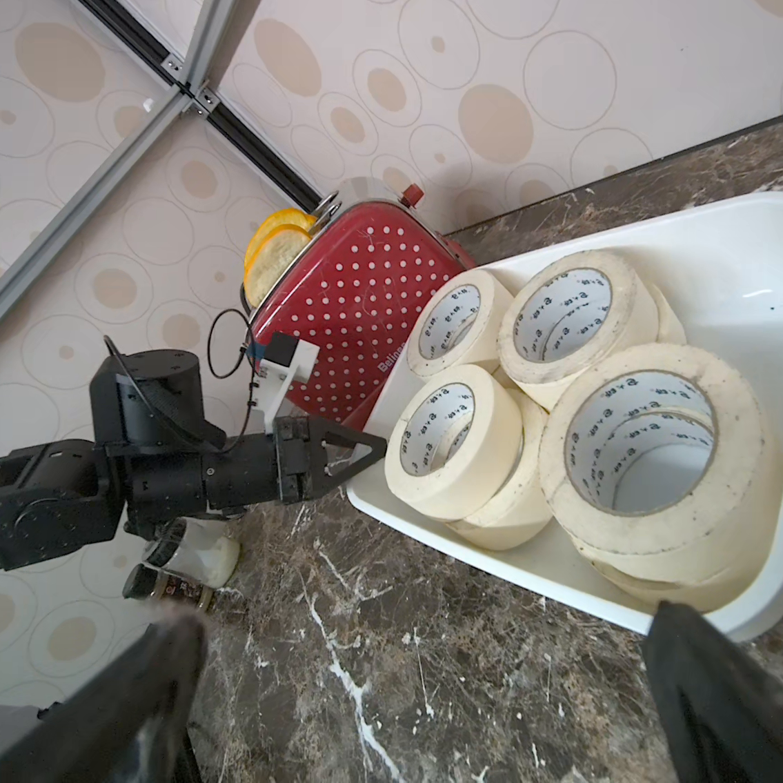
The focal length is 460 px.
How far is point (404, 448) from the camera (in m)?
0.387
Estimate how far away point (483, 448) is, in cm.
31.6
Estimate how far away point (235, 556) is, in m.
0.669
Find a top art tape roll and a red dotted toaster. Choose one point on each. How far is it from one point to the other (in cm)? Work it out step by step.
Top art tape roll: at (586, 310), depth ≈ 38.3 cm
Red dotted toaster: at (351, 295), depth ≈ 50.0 cm
Difference in the image plane ≈ 21.5 cm
Depth difference = 50.0 - 38.3 = 11.7 cm
Total distance = √(difference in the image plane² + depth difference²) = √(21.5² + 11.7²) = 24.5 cm
